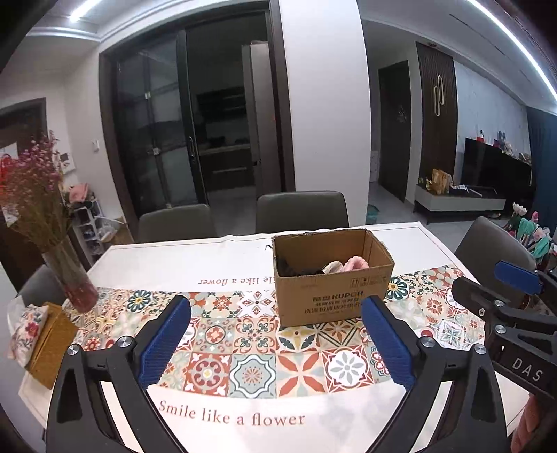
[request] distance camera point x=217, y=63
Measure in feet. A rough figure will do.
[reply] Somewhere near 8 feet.
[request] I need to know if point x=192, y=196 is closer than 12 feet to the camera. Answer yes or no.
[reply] yes
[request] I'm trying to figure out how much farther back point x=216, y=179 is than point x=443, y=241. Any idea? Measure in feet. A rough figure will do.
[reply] That's about 5 feet.
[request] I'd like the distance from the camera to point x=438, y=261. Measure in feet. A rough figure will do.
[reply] I'd estimate 2 feet.
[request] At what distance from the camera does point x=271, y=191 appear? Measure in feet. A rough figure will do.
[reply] Estimated at 6 feet.
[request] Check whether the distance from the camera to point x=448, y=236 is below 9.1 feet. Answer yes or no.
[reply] yes
